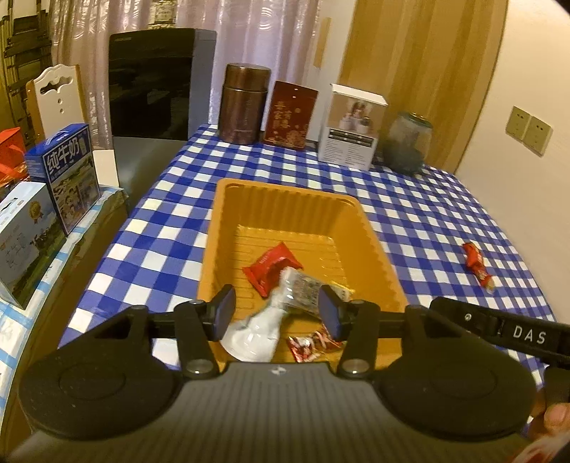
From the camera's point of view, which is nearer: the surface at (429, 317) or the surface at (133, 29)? The surface at (429, 317).
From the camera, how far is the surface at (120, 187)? About 91.9 cm.
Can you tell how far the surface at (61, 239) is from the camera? About 59.3 cm.
